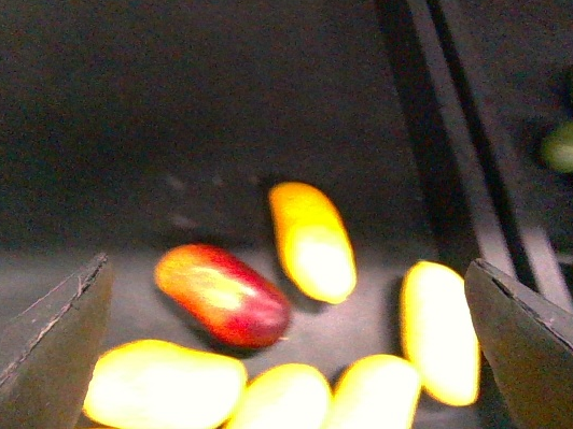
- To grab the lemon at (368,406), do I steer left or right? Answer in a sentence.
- The side of the gripper that the lemon at (368,406) is on is the right.
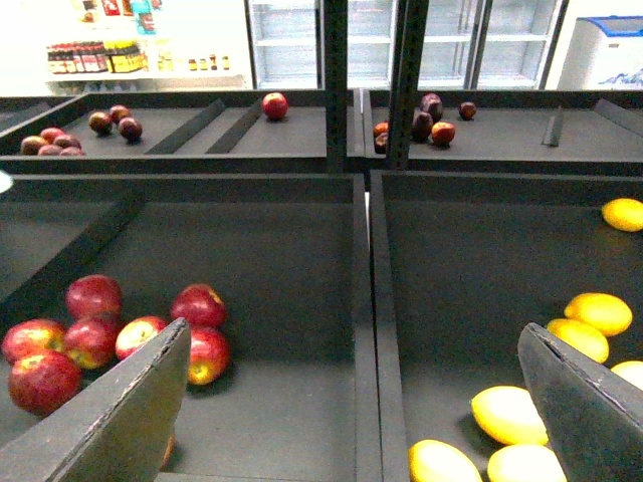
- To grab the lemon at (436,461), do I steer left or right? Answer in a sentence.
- The side of the gripper that the lemon at (436,461) is on is the right.
